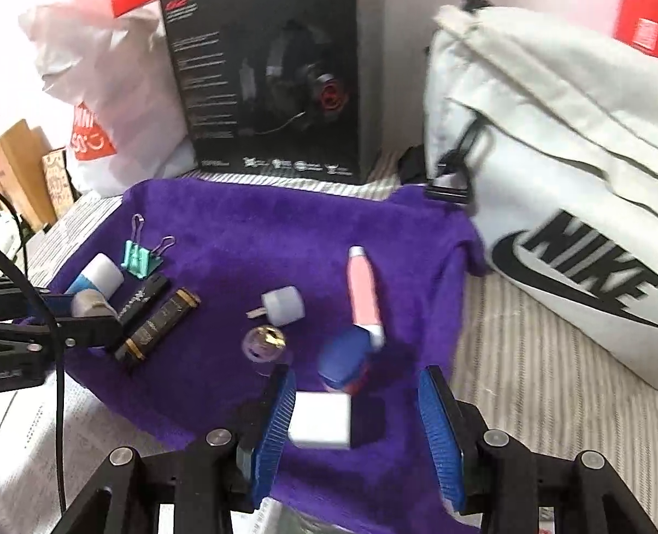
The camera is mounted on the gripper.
**Question:** Give the depth of point (635, 344) relative to the camera.
**Answer:** ~150 millimeters.

**Question:** Find the depth of point (517, 251).
**Answer:** ~200 millimeters.

**Question:** depth of point (122, 57)
**Answer:** ~258 millimeters.

**Question:** Which object, point (377, 282) or point (178, 382), has more distance to the camera?
**Answer:** Point (377, 282).

**Question:** How far back from the lens is point (317, 528)?
**Answer:** ~135 millimeters.

**Question:** Tell me the distance between the camera and point (629, 348).
**Answer:** ~156 millimeters.

**Question:** Taking depth into account, what's the distance between point (317, 528) and point (517, 251)?
**Answer:** ~210 millimeters.

